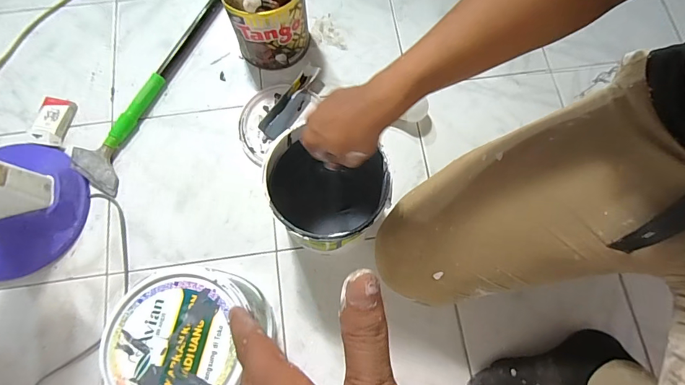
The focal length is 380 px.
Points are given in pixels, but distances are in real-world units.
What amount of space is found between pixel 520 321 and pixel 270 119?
600 mm

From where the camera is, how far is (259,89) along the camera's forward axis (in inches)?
31.68

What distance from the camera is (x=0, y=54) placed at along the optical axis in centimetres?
85.4

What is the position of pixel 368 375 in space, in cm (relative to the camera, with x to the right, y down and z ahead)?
(1.2, 8.5, 17.5)

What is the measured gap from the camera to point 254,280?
676 millimetres

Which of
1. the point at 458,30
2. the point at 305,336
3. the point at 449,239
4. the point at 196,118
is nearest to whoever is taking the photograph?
the point at 458,30

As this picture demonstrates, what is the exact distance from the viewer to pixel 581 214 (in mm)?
415

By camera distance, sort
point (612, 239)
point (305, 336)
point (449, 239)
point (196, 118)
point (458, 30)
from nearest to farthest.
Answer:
point (458, 30) < point (612, 239) < point (449, 239) < point (305, 336) < point (196, 118)

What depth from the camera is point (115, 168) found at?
0.74 meters

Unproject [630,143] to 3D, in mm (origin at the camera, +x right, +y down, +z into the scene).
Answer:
(307, -52, 401)

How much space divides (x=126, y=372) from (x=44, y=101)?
62.6 centimetres

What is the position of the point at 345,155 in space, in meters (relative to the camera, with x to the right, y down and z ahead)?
(0.003, -0.043, 0.439)

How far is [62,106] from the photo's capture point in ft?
2.52

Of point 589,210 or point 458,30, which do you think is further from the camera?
point 589,210

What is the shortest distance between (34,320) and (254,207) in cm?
44.0

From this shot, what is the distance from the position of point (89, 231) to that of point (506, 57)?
760 millimetres

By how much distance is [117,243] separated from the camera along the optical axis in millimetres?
713

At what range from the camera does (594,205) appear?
40.9 cm

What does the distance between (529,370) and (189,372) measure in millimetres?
501

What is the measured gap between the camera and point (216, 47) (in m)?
0.83

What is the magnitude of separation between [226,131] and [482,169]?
20.10 inches

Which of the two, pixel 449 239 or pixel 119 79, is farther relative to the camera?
pixel 119 79

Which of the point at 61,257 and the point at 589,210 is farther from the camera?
the point at 61,257
